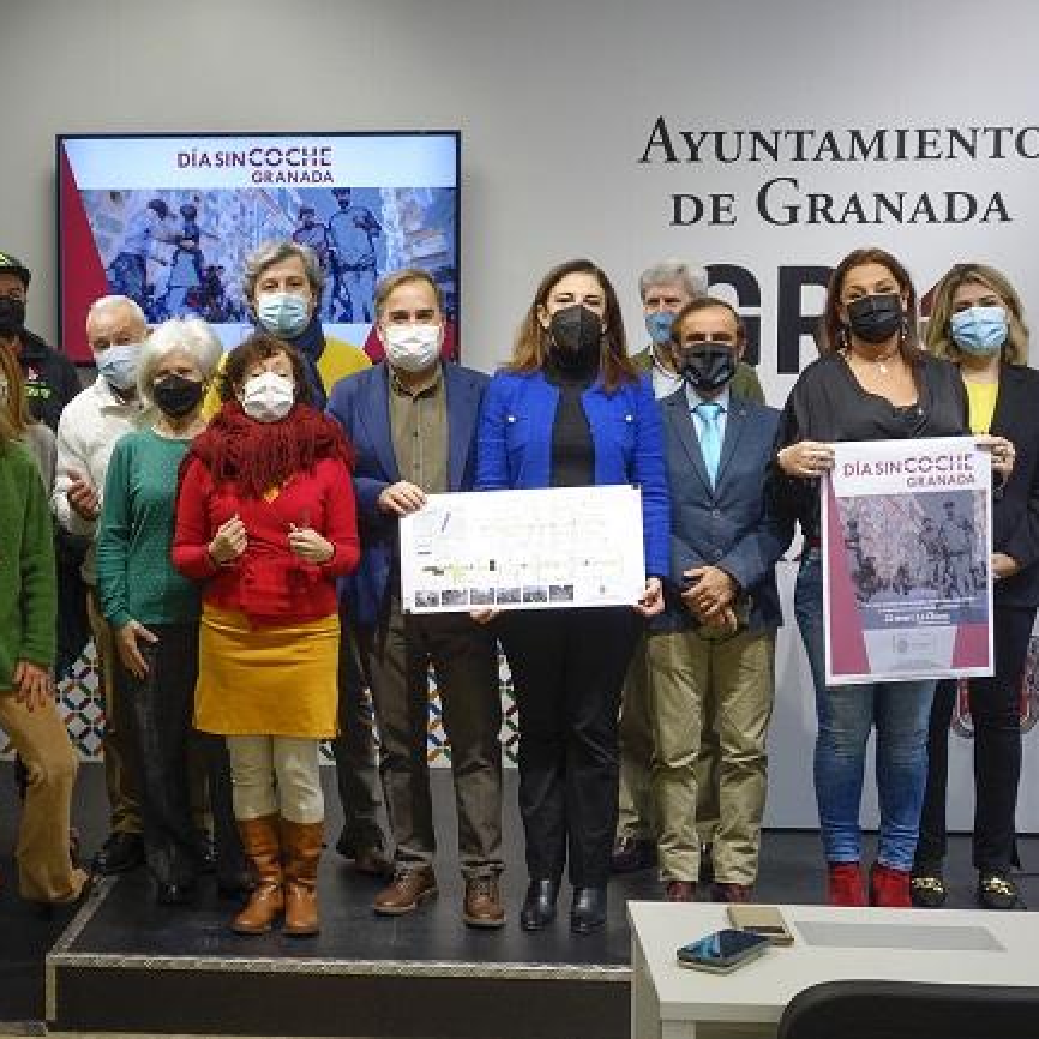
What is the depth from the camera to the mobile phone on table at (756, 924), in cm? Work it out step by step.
Edge pixels: (725, 908), (794, 935)
True size parallel to the image plane ≈ 10.1 cm
Size in the image = sqrt((794 - 725)^2 + (935 - 908)^2) = 74 px
Focal length ≈ 1570 px
Depth = focal length * true size / size in the image = 1570 * 10.1 / 74 = 214.3 cm
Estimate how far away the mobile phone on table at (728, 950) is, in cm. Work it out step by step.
Edge pixels: (684, 966), (763, 935)
True size parallel to the image plane ≈ 10.7 cm
Size in the image = sqrt((763 - 684)^2 + (966 - 935)^2) = 85 px
Depth = focal length * true size / size in the image = 1570 * 10.7 / 85 = 197.6 cm
